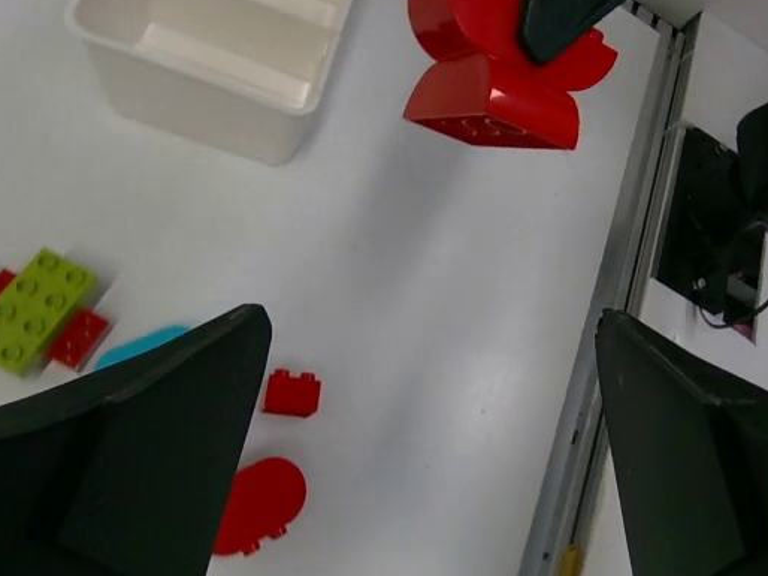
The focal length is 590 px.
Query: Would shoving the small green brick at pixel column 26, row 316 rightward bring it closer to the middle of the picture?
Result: yes
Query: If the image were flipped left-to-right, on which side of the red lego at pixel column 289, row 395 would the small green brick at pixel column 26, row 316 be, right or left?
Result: right
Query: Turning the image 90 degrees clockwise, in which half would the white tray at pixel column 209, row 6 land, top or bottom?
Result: top
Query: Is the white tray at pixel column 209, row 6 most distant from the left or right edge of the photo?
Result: right
